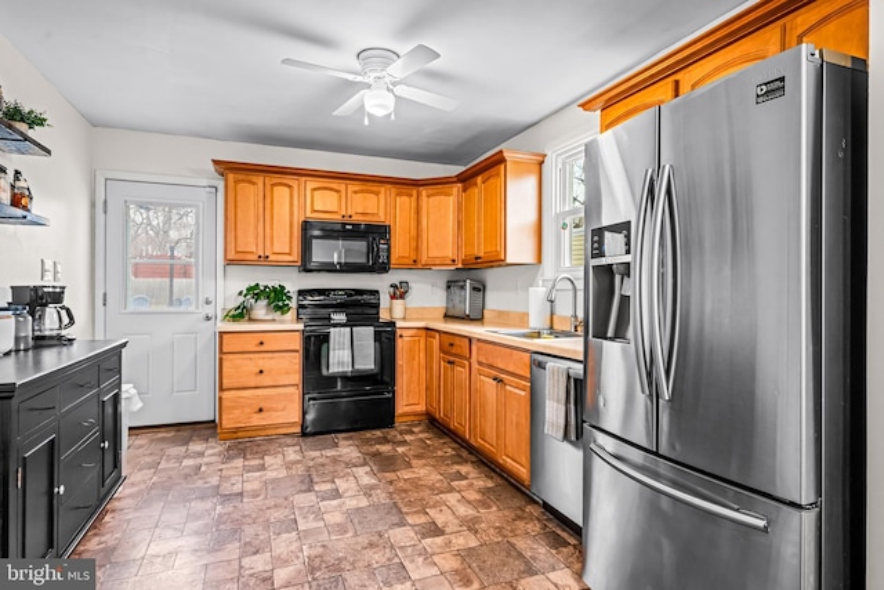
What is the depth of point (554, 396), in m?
2.521
